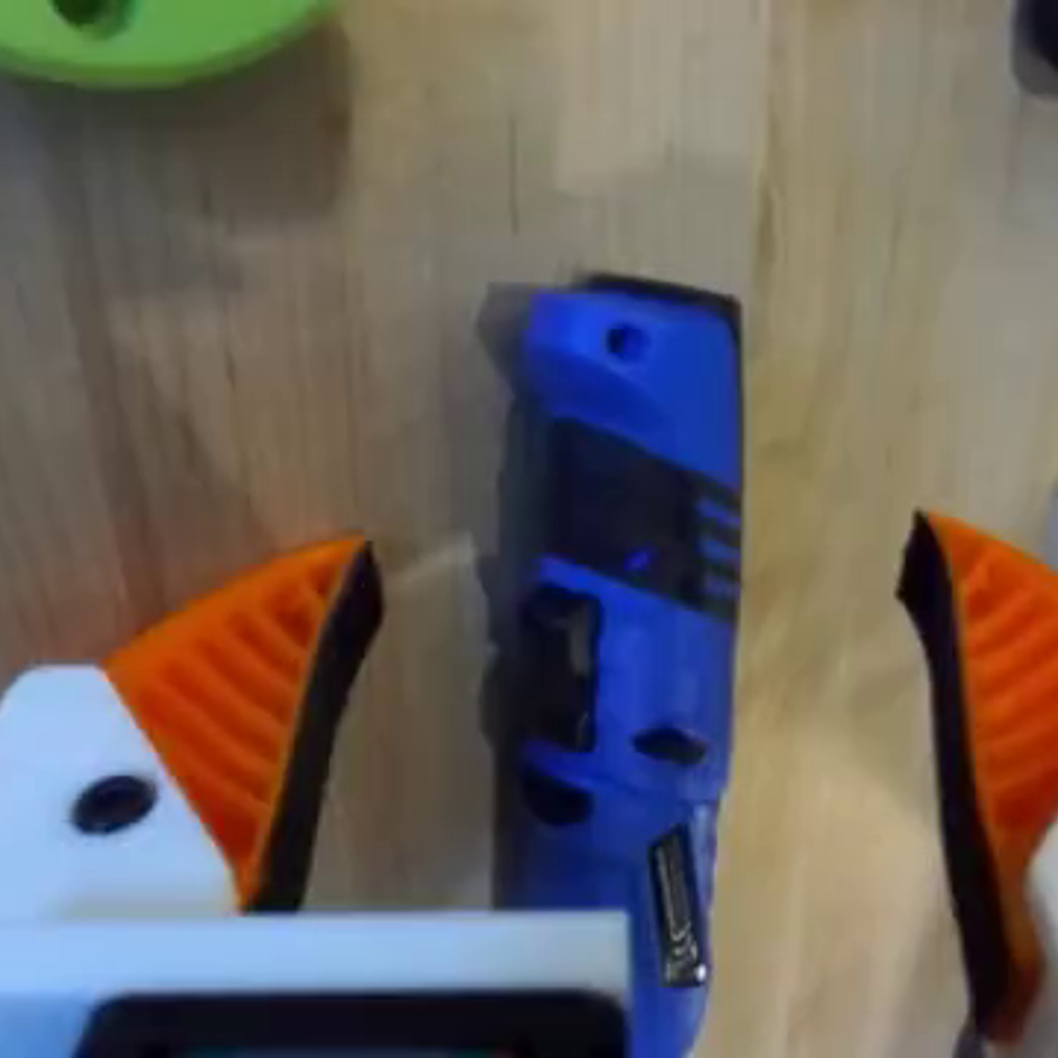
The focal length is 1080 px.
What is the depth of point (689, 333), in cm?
18.2
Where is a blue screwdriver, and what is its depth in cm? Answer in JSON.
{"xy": [615, 601], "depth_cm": 19.8}
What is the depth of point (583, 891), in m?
0.219
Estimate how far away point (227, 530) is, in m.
0.182
